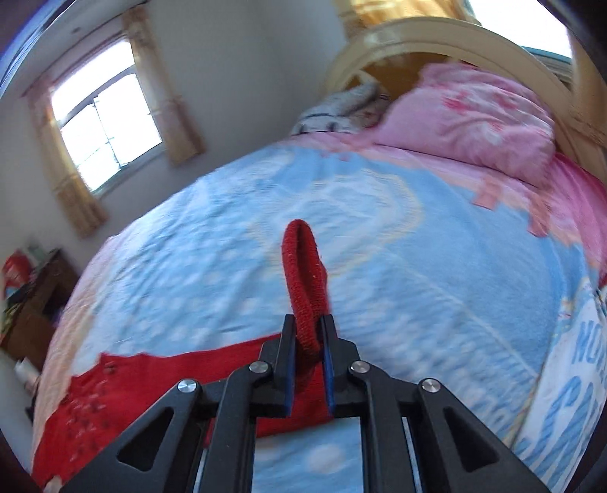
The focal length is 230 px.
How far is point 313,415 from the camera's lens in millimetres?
170

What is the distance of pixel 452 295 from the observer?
218 mm

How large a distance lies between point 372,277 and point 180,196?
3.704 ft

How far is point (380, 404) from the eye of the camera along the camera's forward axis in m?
0.06

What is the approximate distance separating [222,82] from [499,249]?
7.328 ft

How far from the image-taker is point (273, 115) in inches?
72.86

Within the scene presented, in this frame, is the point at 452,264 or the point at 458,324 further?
the point at 452,264

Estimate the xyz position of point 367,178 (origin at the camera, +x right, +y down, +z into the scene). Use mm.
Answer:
(140, -187, 497)

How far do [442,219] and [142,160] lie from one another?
2.24 metres

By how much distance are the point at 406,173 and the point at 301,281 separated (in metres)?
0.45

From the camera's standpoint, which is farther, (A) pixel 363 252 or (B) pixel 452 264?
(A) pixel 363 252

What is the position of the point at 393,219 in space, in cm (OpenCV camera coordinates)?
(14.1, -6.7, 35.6)

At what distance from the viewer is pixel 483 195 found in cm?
32.8

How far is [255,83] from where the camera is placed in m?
1.63

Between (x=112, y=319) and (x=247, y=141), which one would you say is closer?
(x=112, y=319)

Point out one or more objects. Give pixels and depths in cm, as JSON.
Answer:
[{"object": "sleeve cuff", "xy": [304, 266], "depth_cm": 15.4}]

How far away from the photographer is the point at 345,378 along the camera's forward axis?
0.07m

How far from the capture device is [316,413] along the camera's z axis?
0.17 meters
